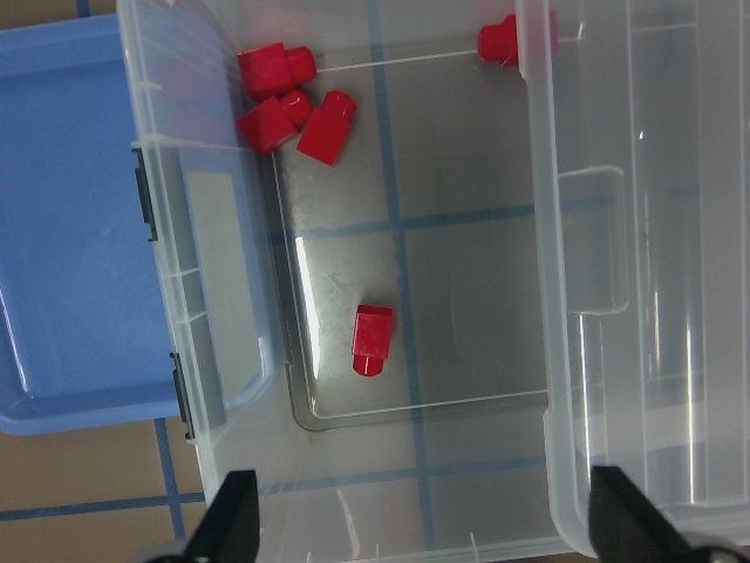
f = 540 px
Width-wise, the lone block near column 372, row 340 comes in at 0.03 m.
The lone block near column 372, row 340 lies at roughly 0.45 m from the camera.
The length of the lone block near column 372, row 340 is about 0.06 m.
